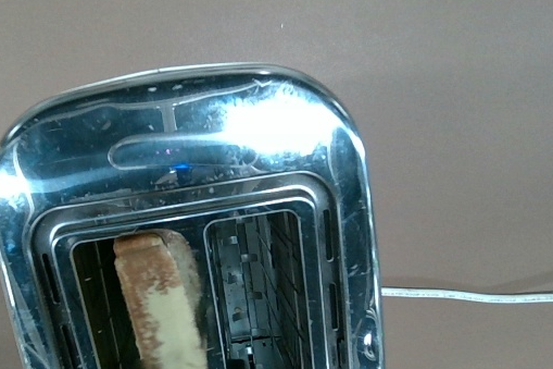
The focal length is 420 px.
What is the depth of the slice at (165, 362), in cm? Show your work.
Actual span ≈ 2.1 cm
Edges: (144, 368), (205, 353)
Span in the image = √((205 − 144)² + (368 − 353)²) = 63 px
Depth = focal length × actual span / span in the image = 420 × 2.1 / 63 = 14.0 cm
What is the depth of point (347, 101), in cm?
32.7
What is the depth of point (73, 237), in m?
0.159
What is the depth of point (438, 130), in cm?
33.5
